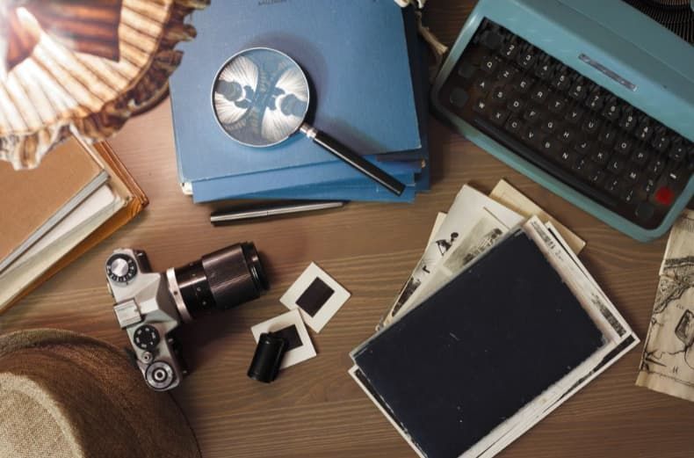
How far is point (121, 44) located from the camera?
1.93 ft

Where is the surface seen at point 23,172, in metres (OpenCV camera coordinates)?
(-0.38, -0.07, 0.74)

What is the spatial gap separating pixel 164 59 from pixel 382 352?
1.50 feet

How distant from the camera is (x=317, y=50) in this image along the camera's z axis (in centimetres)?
79

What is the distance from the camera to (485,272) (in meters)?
0.84

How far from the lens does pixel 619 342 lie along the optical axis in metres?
0.85

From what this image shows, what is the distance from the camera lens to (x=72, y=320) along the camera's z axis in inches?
33.9

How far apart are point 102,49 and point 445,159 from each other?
47 centimetres

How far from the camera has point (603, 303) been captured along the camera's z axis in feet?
2.79

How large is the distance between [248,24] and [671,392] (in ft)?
2.48

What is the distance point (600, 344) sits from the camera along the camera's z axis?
84 cm

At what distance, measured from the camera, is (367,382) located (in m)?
0.85

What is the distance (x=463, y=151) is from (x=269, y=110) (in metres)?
0.28

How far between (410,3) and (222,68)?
250mm

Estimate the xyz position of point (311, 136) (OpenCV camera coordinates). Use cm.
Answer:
(-4, -11, 77)

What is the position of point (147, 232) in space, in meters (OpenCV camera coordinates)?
(-0.28, 0.00, 0.87)

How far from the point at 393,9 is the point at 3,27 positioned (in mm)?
439

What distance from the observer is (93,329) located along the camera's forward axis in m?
0.86
